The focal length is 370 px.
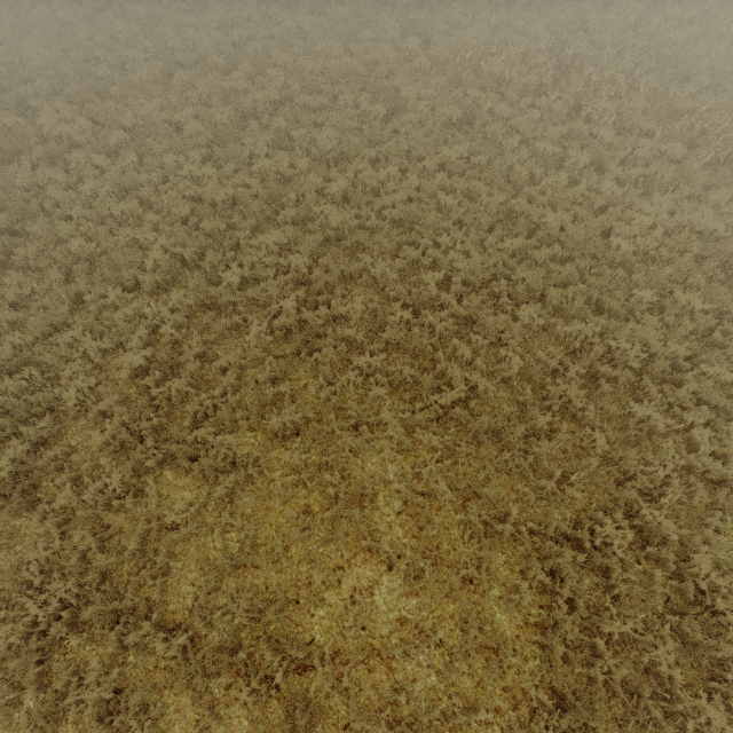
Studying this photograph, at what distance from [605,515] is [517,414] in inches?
78.3

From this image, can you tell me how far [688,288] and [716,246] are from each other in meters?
1.85

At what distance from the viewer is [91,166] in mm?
10492

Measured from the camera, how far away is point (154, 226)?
927 cm

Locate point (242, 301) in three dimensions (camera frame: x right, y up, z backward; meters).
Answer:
(-2.69, 1.40, -7.93)

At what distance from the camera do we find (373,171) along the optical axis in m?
9.90

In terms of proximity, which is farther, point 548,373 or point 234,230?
point 234,230

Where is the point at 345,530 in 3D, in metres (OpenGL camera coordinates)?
(-0.32, -2.51, -5.59)

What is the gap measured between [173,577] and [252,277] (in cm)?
594

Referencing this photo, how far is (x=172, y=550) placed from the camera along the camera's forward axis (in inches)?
212

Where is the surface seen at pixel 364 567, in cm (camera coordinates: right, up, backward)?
(-3, -297, -541)

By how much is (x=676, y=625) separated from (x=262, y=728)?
552 cm

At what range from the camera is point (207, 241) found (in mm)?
8625

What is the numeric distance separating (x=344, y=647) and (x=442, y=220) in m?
8.97

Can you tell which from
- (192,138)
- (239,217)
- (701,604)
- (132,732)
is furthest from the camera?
(192,138)

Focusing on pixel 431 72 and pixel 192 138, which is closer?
pixel 192 138

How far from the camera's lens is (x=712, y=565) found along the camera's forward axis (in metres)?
5.07

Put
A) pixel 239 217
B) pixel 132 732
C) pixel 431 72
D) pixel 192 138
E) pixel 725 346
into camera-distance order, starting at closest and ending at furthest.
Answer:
pixel 132 732
pixel 725 346
pixel 239 217
pixel 192 138
pixel 431 72

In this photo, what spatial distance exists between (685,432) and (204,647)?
8333 millimetres

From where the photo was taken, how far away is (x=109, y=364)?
289 inches

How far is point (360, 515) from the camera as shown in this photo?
17.6 feet

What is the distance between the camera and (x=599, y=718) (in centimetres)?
411
